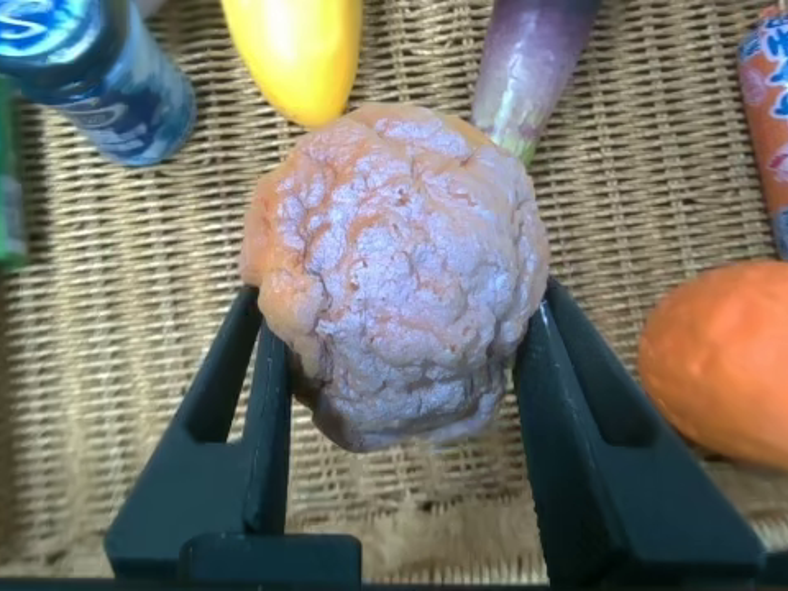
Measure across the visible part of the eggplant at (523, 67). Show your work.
Physical size ≈ 3.5 cm
Edge pixels: (483, 54), (567, 82)
Size in pixels = √((567 - 483)² + (82 - 54)²) = 89 px
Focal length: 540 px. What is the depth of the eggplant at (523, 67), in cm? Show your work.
Depth = focal length × physical size / size in pixels = 540 × 3.5 / 89 = 21.2 cm
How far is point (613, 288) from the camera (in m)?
0.23
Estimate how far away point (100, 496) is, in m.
0.22
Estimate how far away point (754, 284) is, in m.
0.17
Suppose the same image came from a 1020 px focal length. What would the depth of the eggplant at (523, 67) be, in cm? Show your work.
Depth = focal length × physical size / size in pixels = 1020 × 3.5 / 89 = 40.1 cm
